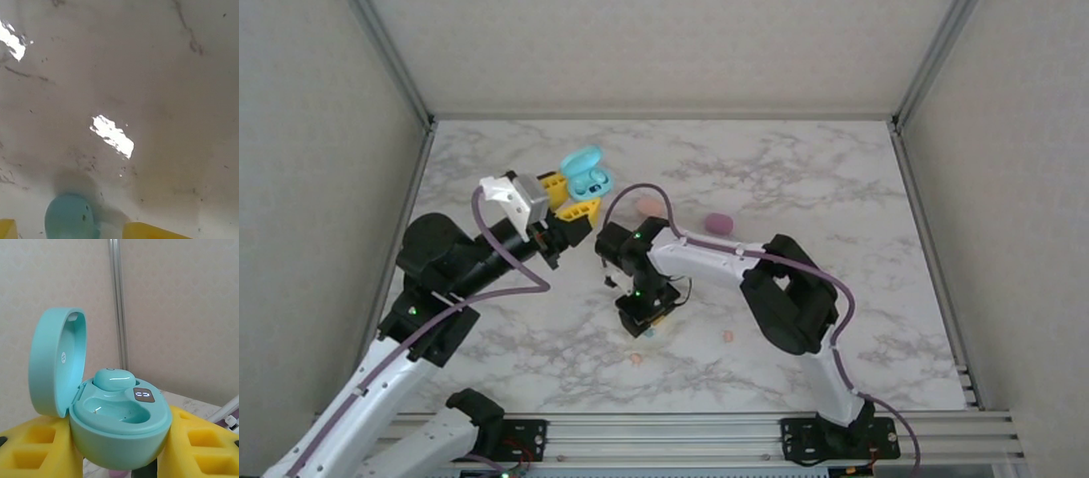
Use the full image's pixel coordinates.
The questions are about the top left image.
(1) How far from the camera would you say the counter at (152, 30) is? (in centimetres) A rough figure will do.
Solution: approximately 8 cm
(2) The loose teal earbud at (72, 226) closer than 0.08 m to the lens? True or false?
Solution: false
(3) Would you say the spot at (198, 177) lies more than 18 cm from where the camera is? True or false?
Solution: false
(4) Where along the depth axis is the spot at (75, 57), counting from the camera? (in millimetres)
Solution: approximately 80 mm
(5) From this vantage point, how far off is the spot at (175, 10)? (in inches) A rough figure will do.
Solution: approximately 3 in
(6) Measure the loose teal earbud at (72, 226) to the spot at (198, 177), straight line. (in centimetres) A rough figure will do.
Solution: approximately 4 cm
